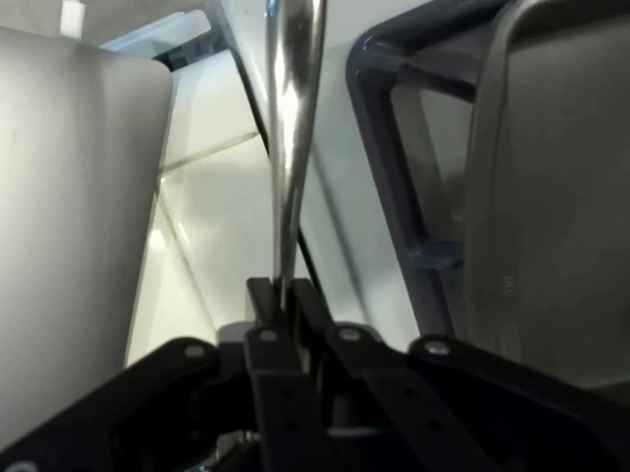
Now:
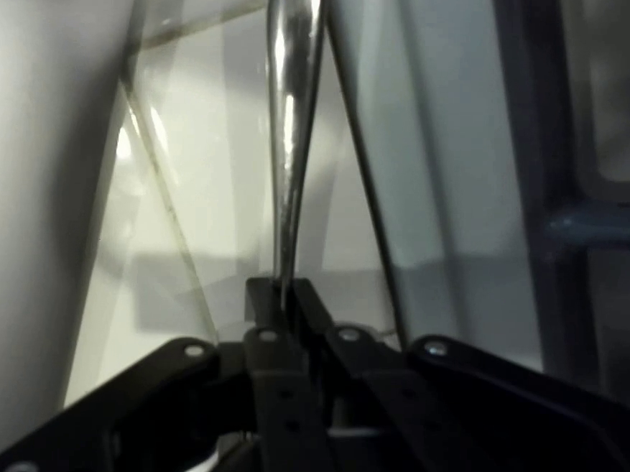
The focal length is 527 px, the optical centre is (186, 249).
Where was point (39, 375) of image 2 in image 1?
[111, 364]
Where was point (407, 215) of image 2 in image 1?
[326, 255]
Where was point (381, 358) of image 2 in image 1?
on the gripper
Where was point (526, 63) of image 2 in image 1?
[383, 166]
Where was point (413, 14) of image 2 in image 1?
[317, 143]
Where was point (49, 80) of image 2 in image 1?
[116, 197]
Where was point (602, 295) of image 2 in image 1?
[449, 294]
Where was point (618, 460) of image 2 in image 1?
on the gripper
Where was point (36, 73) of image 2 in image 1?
[109, 194]
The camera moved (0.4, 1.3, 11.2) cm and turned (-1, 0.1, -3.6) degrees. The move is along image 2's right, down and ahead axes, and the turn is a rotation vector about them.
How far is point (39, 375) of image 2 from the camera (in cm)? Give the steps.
In image 1: (111, 364)
Lens distortion: small
Without the rotation = (111, 364) rotated by (1, -0.1, 3.6) degrees = (104, 349)
Disparity in x = 104 - 39 = 65 px
Pixels from centre = 104 - 186 = -82 px
Depth = (focal length * move right - pixels from centre * move ahead) / disparity = (527 * 0.4 - (-82) * 11.2) / 65 = (210.8 - (-918.4)) / 65 = 1129.2 / 65 = 17.4 cm
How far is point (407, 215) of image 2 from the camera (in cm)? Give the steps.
In image 1: (326, 255)
Lens distortion: small
Without the rotation = (326, 255) rotated by (1, -0.1, 3.6) degrees = (325, 255)
Disparity in x = 325 - 407 = -82 px
Pixels from centre = 325 - 186 = 139 px
Depth = (focal length * move right - pixels from centre * move ahead) / disparity = (527 * 0.4 - 139 * 11.2) / (-82) = (210.8 - 1556.8) / (-82) = -1346 / (-82) = 16.4 cm
